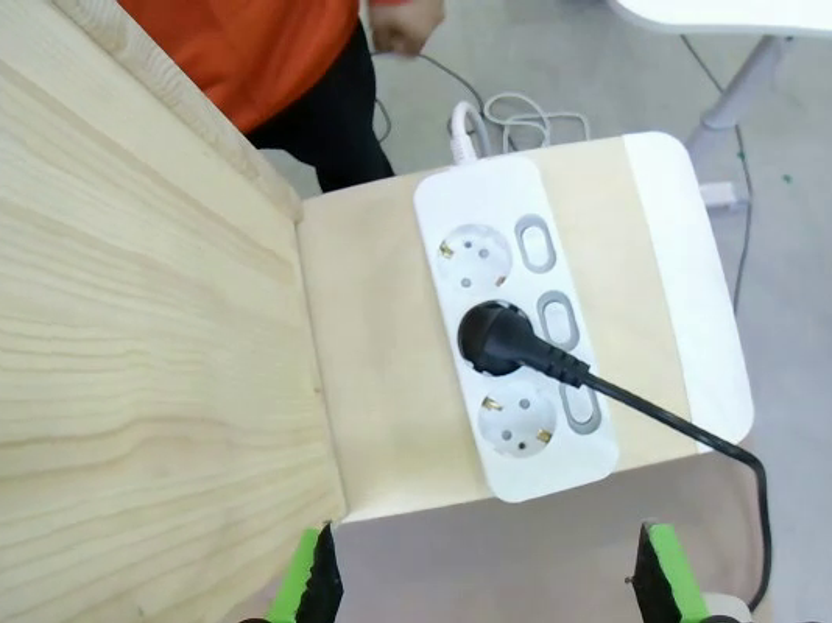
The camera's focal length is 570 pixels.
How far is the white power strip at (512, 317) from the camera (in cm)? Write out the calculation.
True span ≈ 17.8 cm
Opposite edges: (472, 162), (558, 490)
Span in pixels = √((558 − 472)² + (490 − 162)²) = 339 px
Distance = focal length × true span / span in pixels = 570 × 17.8 / 339 = 29.9 cm
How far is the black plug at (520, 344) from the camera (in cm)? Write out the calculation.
True span ≈ 5.9 cm
Opposite edges: (458, 329), (576, 358)
Span in pixels = √((576 − 458)² + (358 − 329)²) = 122 px
Distance = focal length × true span / span in pixels = 570 × 5.9 / 122 = 27.6 cm
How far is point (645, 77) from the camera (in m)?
1.36
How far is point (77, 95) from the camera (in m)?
0.12
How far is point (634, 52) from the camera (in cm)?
136.6
